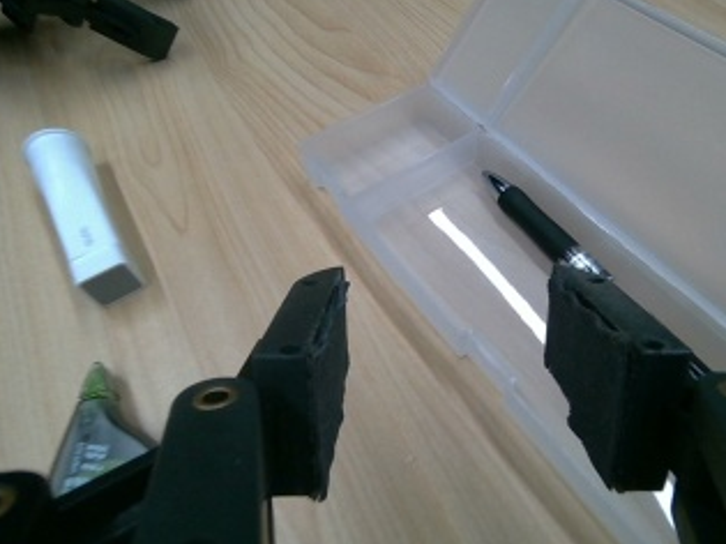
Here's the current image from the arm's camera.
estimated depth of the black pen at pixel (538, 224) (millimeters): 199
the surface at (164, 344) camera range (millimeters): 198
the surface at (360, 499) depth from viewpoint (millimeters): 160
the black pen at pixel (538, 224) → the surface at (360, 499) length (millimeters): 123
the surface at (259, 74) / the surface at (201, 150) distance (millimeters): 63
spatial distance the surface at (187, 68) to the surface at (164, 344) (millimeters): 177
front-most of the surface at (201, 150), the surface at (399, 466): surface at (399, 466)
lens-to-surface at (259, 74) distance (millimeters): 287
